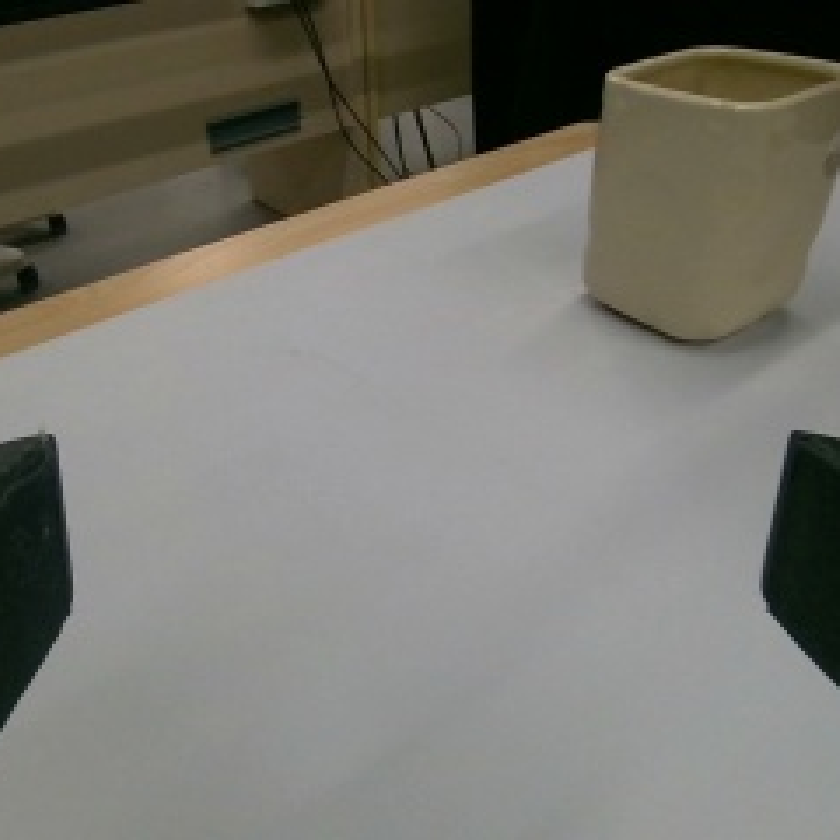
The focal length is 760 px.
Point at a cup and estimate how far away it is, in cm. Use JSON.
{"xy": [726, 117], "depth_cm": 28.1}
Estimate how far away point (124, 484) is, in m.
0.298
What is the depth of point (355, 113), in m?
1.569
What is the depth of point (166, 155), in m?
1.417
